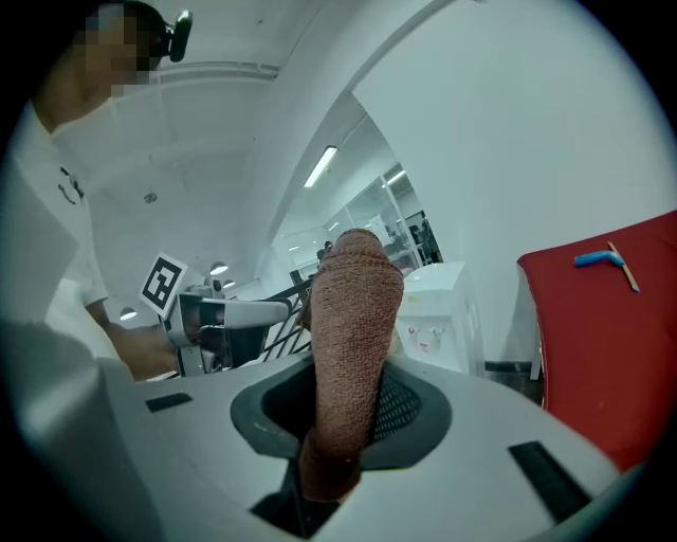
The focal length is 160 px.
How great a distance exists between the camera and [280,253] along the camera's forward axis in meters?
4.098

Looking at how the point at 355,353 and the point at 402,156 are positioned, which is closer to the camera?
the point at 355,353

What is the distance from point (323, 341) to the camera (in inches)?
2.67

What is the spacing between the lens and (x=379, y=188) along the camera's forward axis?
302.2cm

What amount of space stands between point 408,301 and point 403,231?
278.9cm

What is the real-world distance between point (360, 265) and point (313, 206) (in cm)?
491.4

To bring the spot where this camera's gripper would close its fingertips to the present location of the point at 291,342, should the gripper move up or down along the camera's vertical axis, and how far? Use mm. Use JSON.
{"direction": "down", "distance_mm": 1265}

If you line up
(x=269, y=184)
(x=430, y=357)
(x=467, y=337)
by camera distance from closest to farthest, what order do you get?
(x=467, y=337)
(x=430, y=357)
(x=269, y=184)

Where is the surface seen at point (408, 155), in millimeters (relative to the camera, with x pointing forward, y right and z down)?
(721, 361, -651)

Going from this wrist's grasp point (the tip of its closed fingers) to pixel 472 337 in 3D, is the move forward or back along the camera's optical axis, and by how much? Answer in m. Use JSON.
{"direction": "forward", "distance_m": 0.421}

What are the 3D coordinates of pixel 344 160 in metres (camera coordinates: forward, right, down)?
(3.020, 0.030, -2.444)

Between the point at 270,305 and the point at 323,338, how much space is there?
0.133 meters

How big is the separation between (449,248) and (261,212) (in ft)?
9.974

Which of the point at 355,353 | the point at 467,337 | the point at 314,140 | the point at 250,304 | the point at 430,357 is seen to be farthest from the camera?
the point at 314,140

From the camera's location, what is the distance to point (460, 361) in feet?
1.628

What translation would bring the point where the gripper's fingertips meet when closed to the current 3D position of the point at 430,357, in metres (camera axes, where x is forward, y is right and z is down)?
(0.504, 0.393, 0.318)

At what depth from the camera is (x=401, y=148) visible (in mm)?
732

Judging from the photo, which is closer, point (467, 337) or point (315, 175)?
point (467, 337)

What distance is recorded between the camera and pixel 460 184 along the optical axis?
60.0 centimetres

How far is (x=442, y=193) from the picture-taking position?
680mm

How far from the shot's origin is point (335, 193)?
384.5cm

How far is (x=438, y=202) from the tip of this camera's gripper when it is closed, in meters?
0.896

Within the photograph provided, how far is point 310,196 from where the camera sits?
4.062m

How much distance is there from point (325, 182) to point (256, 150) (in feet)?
6.259

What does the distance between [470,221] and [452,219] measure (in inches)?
3.58

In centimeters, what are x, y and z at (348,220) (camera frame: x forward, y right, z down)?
(402.2, 14.7, -137.7)

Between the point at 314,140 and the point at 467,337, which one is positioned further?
the point at 314,140
